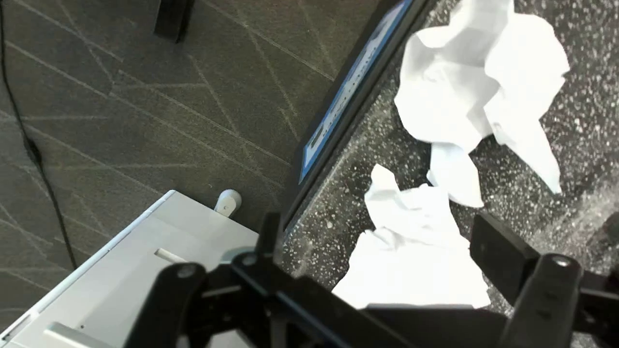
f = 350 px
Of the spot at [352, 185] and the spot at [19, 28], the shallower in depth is the spot at [352, 185].
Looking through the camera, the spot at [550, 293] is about 8.7 cm away.
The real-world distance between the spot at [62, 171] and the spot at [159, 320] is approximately 135.9 cm.
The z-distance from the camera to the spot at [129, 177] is 119.3 cm.
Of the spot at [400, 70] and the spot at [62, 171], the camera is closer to the spot at [400, 70].
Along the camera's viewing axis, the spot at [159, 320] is 8.3 cm out.
